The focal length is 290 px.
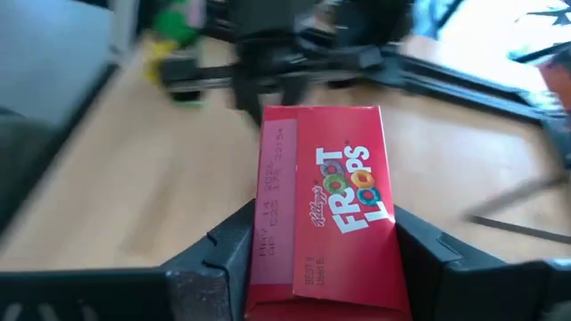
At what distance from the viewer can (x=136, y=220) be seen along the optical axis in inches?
11.95

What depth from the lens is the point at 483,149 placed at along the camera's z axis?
47.4 centimetres

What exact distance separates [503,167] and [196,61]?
488 mm

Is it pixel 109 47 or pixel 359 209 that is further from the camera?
pixel 109 47

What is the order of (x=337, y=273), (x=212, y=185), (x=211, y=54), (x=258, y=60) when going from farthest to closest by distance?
(x=211, y=54) → (x=212, y=185) → (x=258, y=60) → (x=337, y=273)

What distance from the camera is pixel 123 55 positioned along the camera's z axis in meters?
0.406

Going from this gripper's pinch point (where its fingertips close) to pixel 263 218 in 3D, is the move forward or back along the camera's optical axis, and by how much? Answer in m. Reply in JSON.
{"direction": "back", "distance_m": 0.026}

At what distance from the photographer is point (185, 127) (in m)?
0.374

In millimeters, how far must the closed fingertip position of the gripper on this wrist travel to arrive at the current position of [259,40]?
163

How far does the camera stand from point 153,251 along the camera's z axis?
29.2 cm

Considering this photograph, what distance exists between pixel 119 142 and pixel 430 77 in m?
0.507

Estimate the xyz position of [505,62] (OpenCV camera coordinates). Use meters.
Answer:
(0.457, -0.208, 0.610)

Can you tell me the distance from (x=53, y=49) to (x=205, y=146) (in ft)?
0.843

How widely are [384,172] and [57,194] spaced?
1.135 ft

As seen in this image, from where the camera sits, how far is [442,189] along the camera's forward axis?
1.353 feet

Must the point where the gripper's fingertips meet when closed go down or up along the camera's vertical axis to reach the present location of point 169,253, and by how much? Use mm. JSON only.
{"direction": "down", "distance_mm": 77}

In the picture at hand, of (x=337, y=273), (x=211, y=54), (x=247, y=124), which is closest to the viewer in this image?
(x=337, y=273)

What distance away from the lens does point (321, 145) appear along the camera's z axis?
9.5 cm

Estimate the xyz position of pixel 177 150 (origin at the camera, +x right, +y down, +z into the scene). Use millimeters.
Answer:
(-139, -13, 356)

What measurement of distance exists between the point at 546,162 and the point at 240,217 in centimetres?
60.6

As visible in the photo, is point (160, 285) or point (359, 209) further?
point (359, 209)

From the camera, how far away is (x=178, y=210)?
1.045 feet

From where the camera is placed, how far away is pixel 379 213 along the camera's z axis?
82 mm

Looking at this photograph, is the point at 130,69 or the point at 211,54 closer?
the point at 130,69

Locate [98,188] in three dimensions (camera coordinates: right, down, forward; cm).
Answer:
(-20.8, 3.0, 31.1)

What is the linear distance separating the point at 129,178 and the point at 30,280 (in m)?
0.326

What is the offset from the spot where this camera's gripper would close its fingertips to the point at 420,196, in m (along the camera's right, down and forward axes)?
(0.169, 0.031, 0.288)
